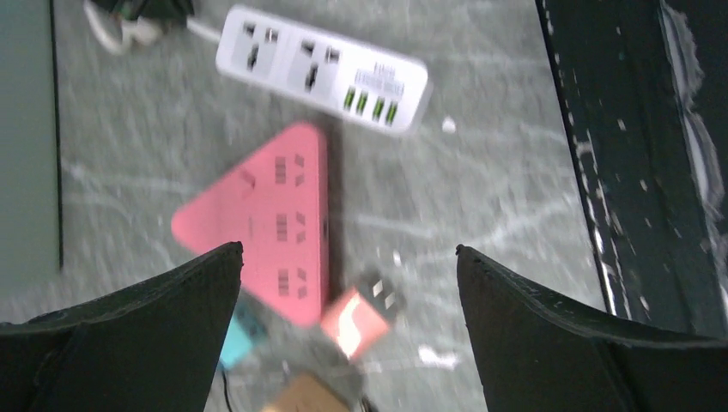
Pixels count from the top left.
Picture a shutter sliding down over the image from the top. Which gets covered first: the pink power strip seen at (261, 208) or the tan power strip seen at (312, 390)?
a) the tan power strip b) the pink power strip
b) the pink power strip
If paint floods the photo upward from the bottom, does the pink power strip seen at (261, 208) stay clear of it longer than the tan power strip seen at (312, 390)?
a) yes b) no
a) yes
